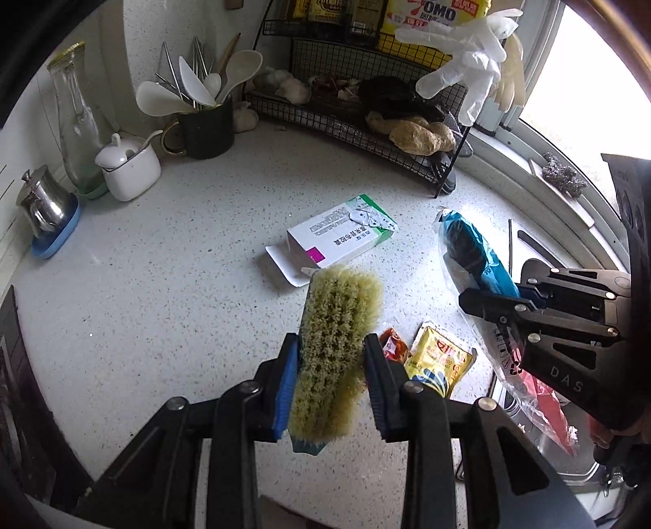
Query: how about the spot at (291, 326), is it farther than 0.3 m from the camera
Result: No
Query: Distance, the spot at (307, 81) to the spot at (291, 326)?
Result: ~0.378 m
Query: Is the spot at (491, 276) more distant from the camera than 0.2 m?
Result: No
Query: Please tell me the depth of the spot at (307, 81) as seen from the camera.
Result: ~0.318 m
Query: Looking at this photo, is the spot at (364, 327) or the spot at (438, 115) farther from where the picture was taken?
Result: The spot at (438, 115)
